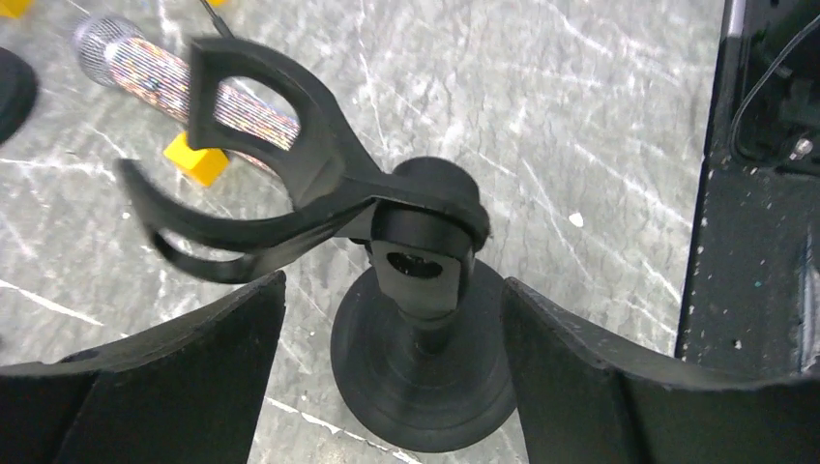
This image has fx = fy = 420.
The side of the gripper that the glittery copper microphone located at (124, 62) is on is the left.
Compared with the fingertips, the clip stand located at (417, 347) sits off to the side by 1 cm to the right.
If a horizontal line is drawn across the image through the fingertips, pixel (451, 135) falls above it.
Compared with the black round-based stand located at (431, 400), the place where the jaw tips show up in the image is higher.
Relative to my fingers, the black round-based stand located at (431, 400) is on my right.
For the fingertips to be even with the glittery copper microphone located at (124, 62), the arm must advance 19 cm.
